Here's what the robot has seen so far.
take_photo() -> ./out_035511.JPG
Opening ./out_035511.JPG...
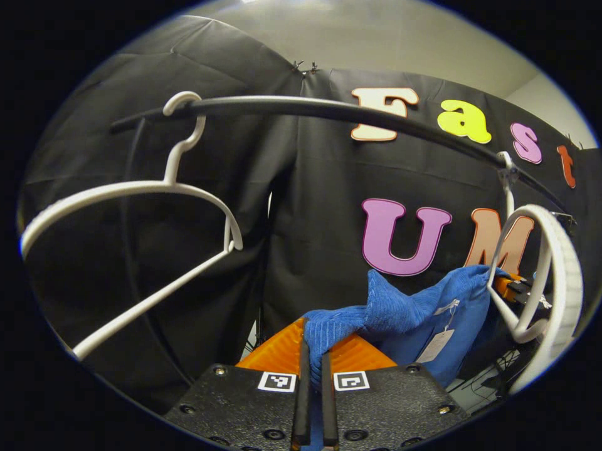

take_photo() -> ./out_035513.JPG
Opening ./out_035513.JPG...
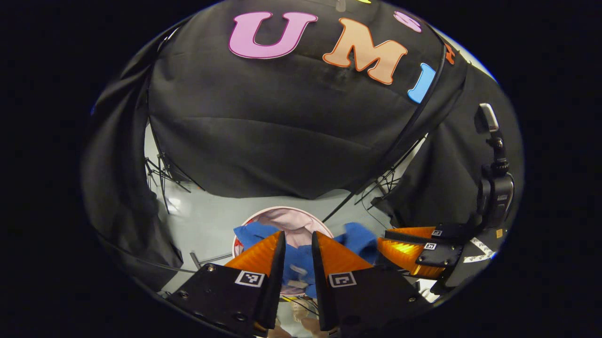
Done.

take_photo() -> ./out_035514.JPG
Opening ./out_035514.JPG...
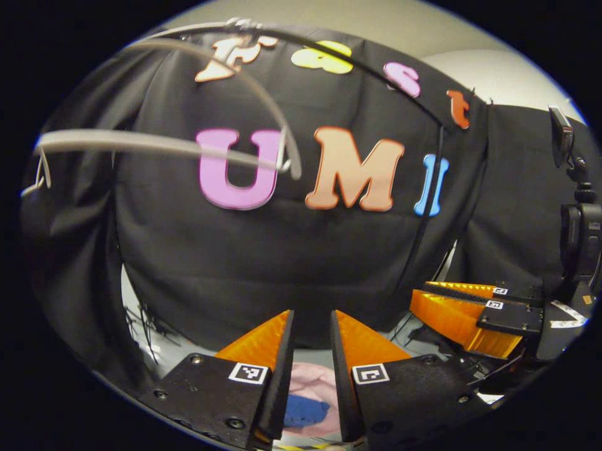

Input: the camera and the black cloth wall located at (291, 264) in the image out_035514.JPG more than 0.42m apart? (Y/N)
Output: Y
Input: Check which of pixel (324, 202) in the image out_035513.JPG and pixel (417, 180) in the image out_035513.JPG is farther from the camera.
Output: Pixel (324, 202) in the image out_035513.JPG is the farther one.
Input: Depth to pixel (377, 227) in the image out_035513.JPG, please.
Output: Roughly 1.040m.
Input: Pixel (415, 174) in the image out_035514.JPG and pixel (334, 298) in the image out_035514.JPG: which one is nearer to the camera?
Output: Pixel (415, 174) in the image out_035514.JPG, by the look of it.
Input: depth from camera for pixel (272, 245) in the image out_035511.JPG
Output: 0.782m, roughly.
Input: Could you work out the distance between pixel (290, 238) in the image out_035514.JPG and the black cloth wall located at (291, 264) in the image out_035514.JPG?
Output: Just about 0.110m.
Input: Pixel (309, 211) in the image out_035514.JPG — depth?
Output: 0.628m.
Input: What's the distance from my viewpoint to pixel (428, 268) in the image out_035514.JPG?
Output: 0.738m from the camera.
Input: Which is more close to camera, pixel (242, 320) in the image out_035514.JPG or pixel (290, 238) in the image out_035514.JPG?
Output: It looks like pixel (290, 238) in the image out_035514.JPG is nearer.
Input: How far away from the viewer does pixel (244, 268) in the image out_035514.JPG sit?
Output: Roughly 0.661m.
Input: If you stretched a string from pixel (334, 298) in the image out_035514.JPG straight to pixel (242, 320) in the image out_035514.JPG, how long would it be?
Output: I'd say 0.413m.
